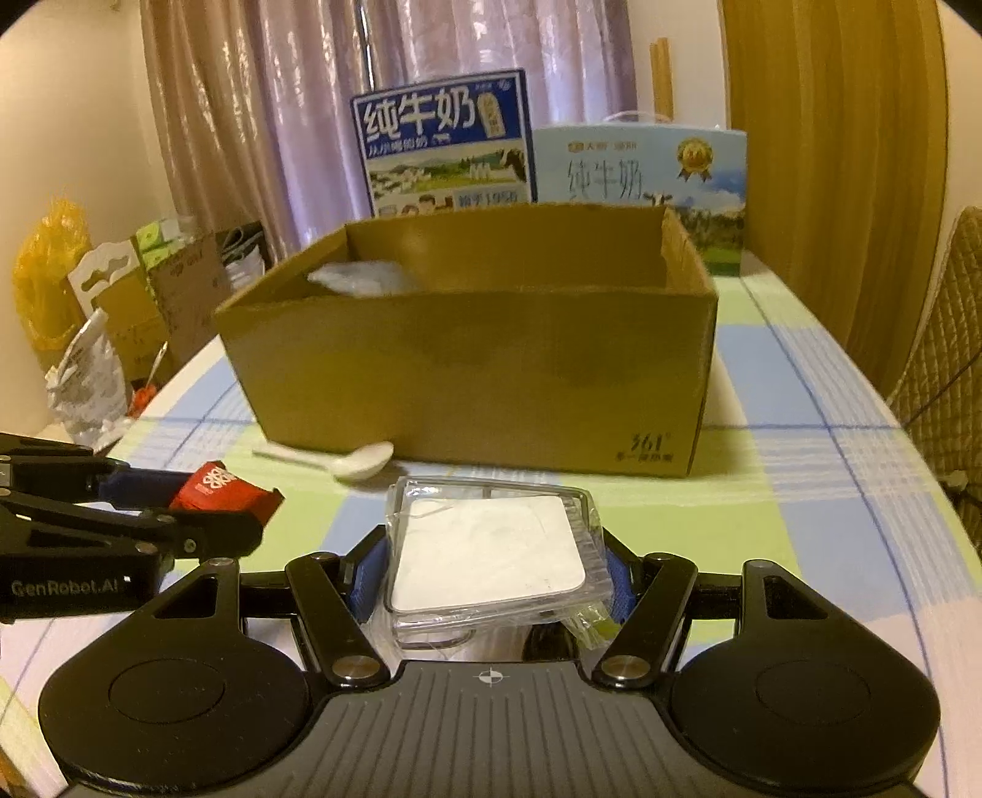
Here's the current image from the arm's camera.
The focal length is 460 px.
Input: When sorting by increasing size, is it an error if the white insert comes earlier than the cardboard box at [553, 336]?
(A) no (B) yes
Output: (A) no
Input: Would you advise leaving a bigger empty area for the white insert than for the cardboard box at [553, 336] on a desk?
(A) no (B) yes
Output: (A) no
